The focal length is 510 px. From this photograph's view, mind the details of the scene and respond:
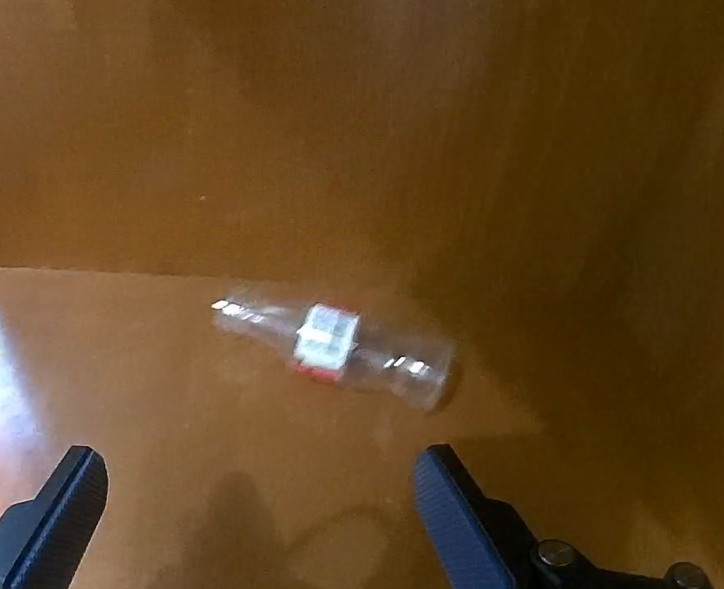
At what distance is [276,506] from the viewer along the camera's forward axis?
0.537 ft

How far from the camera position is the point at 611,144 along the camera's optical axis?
0.22m

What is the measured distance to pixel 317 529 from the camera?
0.16 meters

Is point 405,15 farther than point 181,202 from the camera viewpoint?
No

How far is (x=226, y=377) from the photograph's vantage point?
20.2 cm

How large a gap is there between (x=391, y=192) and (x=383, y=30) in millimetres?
74

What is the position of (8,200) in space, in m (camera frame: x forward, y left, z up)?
(0.197, 0.167, 0.049)

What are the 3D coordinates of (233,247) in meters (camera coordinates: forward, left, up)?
(0.235, 0.061, 0.023)

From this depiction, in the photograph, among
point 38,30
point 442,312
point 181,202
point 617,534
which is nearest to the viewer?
point 38,30

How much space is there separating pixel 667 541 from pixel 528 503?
0.08 metres

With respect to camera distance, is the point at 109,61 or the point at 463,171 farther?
the point at 463,171

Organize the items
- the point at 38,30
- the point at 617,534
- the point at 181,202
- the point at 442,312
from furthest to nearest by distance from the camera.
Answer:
the point at 442,312 → the point at 181,202 → the point at 617,534 → the point at 38,30

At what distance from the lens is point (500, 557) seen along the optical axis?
80 millimetres

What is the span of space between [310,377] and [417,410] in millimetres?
48

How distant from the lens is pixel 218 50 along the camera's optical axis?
175mm

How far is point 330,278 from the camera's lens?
25.5 centimetres

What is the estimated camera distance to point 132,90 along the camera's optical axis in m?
0.18

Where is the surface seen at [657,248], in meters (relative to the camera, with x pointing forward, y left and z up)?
(0.260, -0.175, 0.028)

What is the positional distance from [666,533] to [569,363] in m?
0.10

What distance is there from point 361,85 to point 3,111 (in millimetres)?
156

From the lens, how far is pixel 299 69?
185 mm

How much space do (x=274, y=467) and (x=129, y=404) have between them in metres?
0.06
